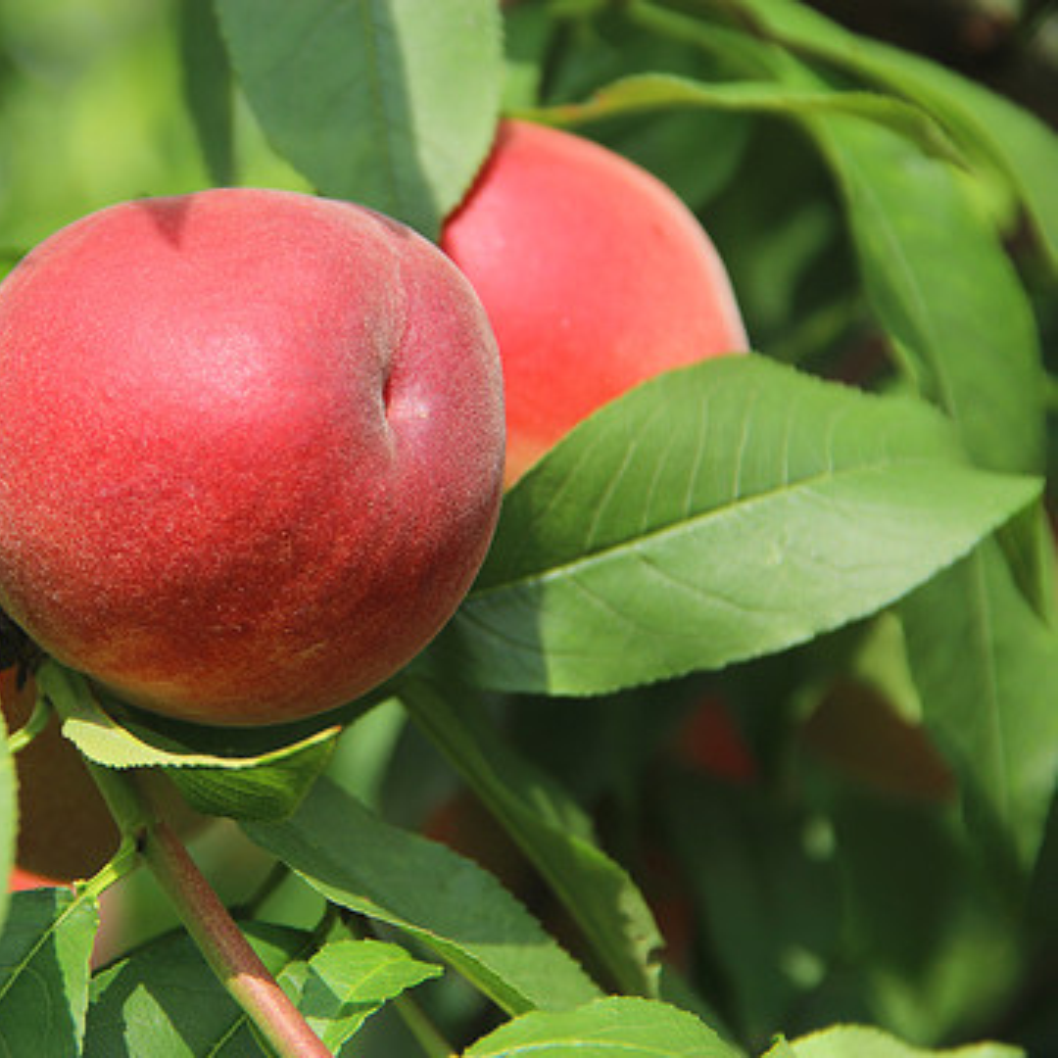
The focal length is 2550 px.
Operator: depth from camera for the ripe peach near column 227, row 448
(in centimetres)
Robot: 30.9 cm.
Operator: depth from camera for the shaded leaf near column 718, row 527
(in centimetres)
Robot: 37.2 cm.
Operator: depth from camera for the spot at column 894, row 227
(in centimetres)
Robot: 43.4 cm.
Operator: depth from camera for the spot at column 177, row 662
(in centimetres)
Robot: 32.2 cm.
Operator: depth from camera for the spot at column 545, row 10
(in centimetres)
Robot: 48.6 cm.
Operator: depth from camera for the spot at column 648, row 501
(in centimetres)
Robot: 37.1 cm.
